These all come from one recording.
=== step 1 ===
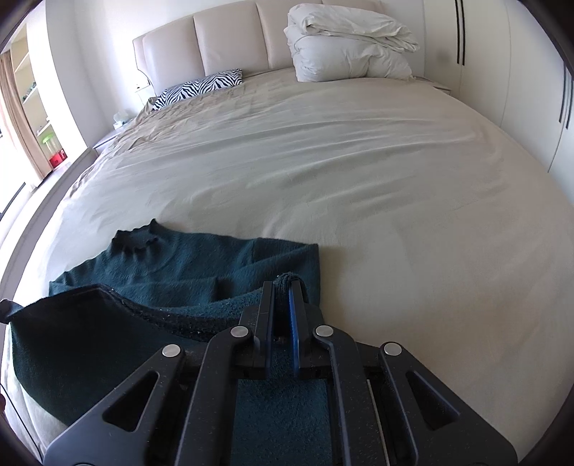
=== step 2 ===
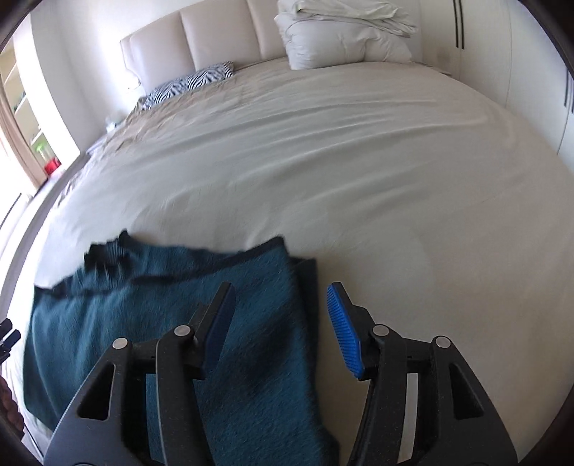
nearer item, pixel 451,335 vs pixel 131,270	pixel 451,335
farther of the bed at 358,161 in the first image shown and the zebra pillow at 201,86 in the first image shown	zebra pillow
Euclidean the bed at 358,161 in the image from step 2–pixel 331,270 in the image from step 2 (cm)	19.3
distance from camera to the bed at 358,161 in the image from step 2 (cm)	31.1
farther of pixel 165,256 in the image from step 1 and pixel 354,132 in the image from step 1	pixel 354,132 in the image from step 1
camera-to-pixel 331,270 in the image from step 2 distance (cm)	20.1
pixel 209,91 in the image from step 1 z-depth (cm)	117.8
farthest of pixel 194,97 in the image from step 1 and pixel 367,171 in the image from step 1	pixel 194,97 in the image from step 1
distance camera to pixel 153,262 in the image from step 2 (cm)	23.6
